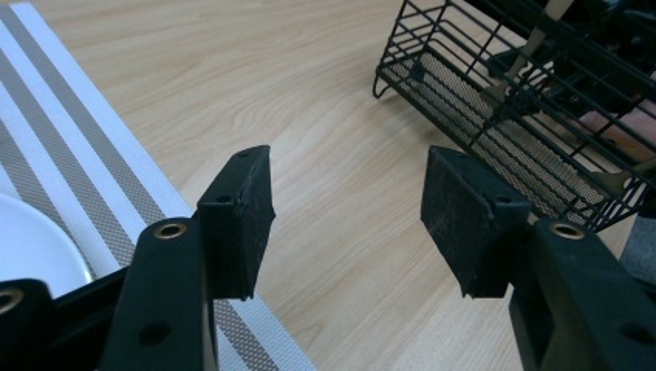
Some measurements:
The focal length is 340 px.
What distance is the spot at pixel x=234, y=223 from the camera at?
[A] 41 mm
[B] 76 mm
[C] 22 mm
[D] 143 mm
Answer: B
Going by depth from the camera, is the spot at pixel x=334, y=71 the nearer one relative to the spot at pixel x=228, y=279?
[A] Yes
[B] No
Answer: B
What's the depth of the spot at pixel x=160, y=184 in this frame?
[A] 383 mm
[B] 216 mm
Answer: B
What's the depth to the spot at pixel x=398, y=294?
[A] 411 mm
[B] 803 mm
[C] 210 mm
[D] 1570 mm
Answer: C
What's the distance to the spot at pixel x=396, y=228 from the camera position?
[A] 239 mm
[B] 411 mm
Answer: A
